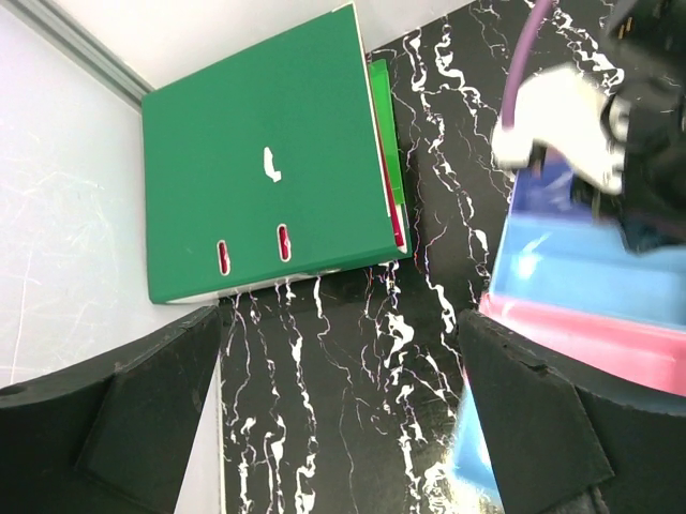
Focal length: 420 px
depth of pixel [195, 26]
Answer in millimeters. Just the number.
527

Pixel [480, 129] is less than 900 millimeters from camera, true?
yes

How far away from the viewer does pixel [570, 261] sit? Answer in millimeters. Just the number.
356

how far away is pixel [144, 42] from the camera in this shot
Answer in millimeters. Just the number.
532

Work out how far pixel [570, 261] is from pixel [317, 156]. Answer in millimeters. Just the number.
264

